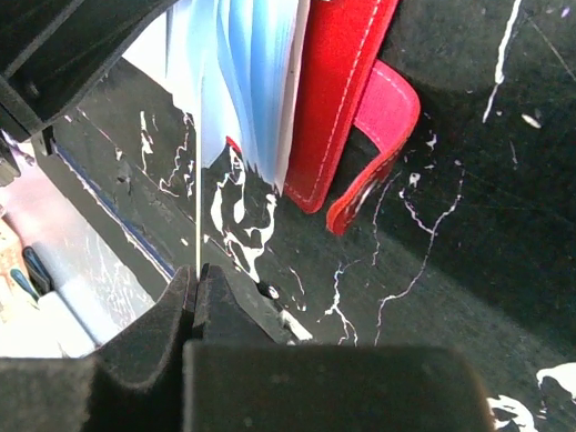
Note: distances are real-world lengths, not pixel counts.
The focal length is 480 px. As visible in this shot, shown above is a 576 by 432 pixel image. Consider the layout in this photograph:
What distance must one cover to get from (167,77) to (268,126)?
0.07 metres

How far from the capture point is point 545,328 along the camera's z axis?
0.14 meters

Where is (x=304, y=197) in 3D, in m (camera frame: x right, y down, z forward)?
(0.005, -0.007, 0.178)

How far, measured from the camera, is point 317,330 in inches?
8.57

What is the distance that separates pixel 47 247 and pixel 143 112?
0.44m

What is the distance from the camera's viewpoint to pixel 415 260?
160 mm

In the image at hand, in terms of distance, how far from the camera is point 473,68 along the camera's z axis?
121 millimetres

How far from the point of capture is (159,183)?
27.2 cm

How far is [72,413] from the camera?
0.03m

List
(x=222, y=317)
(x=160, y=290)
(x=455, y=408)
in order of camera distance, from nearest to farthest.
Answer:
(x=455, y=408)
(x=222, y=317)
(x=160, y=290)

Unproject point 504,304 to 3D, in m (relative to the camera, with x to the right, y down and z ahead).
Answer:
(0.060, 0.025, 0.144)

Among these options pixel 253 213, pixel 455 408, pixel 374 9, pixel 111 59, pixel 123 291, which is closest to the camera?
pixel 455 408

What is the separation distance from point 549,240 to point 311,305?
108 mm

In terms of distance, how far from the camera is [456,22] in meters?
0.12

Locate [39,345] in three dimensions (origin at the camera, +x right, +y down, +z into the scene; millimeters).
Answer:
(-468, 245, 850)

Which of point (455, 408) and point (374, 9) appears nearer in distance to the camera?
point (455, 408)

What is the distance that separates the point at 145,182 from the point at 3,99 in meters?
0.17

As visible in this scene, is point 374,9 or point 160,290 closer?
point 374,9

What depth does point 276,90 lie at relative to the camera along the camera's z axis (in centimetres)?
14.8

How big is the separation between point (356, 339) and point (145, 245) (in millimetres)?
185

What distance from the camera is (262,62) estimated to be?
0.466 feet

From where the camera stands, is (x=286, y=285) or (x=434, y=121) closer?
(x=434, y=121)

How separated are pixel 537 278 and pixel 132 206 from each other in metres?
0.25
